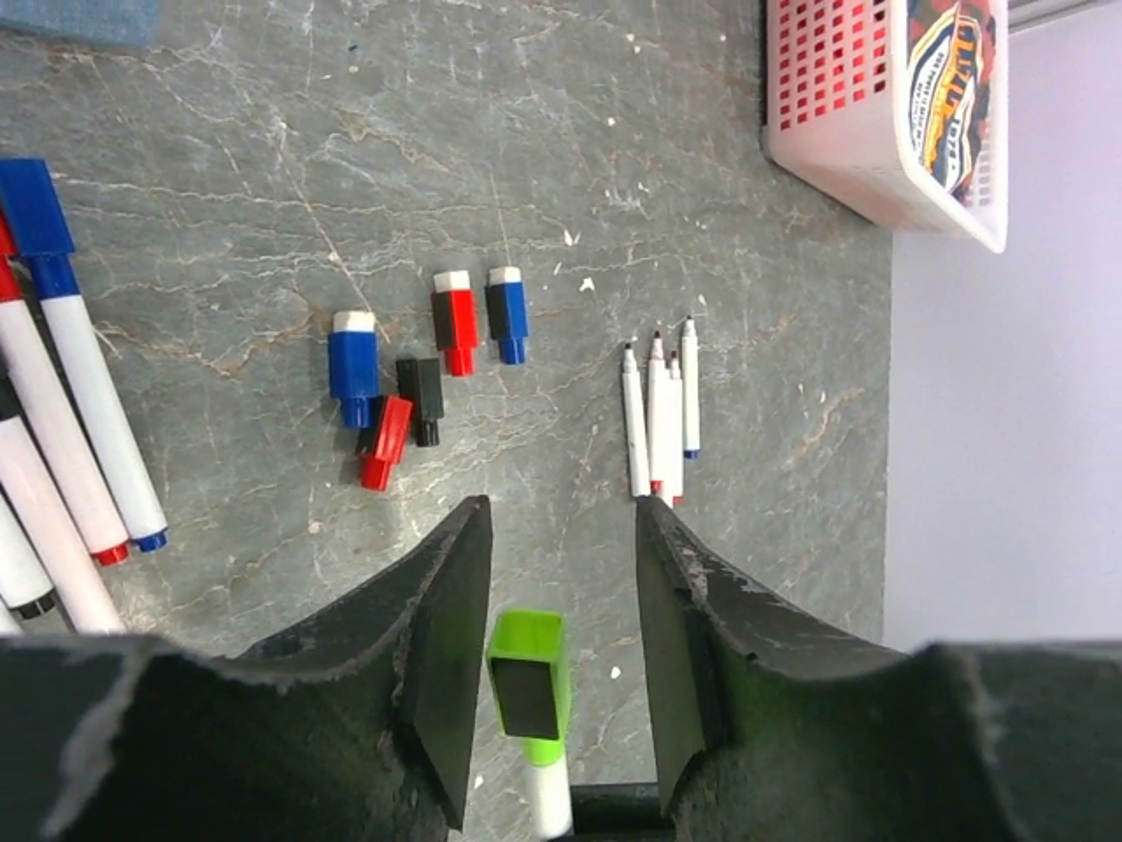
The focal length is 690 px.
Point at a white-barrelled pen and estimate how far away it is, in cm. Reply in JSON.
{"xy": [633, 385], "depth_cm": 36.2}
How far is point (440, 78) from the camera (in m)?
0.273
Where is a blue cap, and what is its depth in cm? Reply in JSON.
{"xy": [153, 542], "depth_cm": 18.8}
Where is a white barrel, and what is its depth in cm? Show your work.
Pixel: (67, 316)
Endpoints: (59, 297), (150, 538)
Size in the image = √((150 - 59)² + (538 - 297)²) = 258 px
Real size ≈ 6.7 cm
Distance from the camera = focal length · real size / size in the image = 690 · 6.7 / 258 = 17.9 cm
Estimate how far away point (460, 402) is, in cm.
28.1
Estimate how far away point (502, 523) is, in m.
0.300
